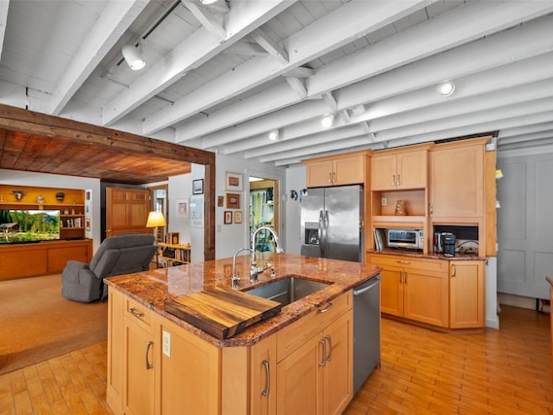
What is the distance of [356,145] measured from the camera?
395 centimetres

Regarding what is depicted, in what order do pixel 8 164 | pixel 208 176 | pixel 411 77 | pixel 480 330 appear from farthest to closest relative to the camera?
pixel 8 164 > pixel 208 176 > pixel 480 330 > pixel 411 77

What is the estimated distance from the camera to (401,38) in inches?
66.6

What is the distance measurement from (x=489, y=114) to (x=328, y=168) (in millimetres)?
1989

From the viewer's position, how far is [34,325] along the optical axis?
3.29 meters

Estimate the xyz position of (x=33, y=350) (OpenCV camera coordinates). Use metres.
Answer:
(-2.44, 1.44, 2.69)

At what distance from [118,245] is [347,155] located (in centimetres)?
362

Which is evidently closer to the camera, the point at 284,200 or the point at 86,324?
the point at 86,324

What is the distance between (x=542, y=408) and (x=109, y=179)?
341 inches

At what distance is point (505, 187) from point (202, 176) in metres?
4.70

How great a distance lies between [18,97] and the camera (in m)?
2.36

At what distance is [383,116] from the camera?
8.84 feet

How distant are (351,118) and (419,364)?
247 cm

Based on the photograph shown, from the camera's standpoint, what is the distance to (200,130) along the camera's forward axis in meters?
3.23

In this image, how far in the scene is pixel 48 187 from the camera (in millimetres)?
6307

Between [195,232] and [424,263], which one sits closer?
[424,263]

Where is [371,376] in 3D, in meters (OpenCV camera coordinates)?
(0.81, 1.44, 2.35)

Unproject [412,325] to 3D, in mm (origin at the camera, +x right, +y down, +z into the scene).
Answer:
(1701, 1474, 3490)

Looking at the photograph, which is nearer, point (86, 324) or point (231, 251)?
point (86, 324)

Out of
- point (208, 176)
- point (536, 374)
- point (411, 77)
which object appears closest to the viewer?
point (411, 77)

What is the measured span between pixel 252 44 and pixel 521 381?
3351 mm

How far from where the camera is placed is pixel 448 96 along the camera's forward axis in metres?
2.28

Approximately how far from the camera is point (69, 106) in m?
2.66
